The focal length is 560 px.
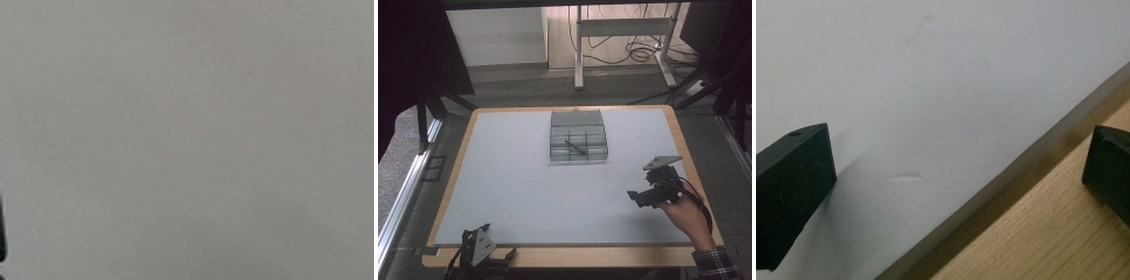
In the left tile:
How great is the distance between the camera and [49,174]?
178mm

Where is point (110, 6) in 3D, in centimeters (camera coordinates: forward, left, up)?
(20.0, 2.8, 4.8)

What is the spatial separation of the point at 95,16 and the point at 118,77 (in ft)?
0.086

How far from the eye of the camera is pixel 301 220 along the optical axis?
0.175 metres

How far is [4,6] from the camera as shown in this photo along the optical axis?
0.199 m

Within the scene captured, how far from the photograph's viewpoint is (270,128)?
0.607 ft

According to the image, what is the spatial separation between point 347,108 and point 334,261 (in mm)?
52

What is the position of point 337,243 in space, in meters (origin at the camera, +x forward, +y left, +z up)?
(0.173, -0.047, -0.032)

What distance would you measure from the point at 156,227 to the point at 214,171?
2.6 centimetres

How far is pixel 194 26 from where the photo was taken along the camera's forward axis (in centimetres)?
19.7

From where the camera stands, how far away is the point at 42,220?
0.173 meters

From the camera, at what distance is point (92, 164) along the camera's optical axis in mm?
179

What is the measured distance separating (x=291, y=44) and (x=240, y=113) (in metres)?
0.033

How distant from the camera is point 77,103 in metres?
0.187

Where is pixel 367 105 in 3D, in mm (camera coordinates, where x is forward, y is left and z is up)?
(189, -62, 12)

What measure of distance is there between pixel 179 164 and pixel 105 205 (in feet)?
0.088

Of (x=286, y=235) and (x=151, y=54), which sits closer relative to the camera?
(x=286, y=235)

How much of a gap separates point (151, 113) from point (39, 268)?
0.198 ft

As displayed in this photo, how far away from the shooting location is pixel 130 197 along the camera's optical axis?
176 mm
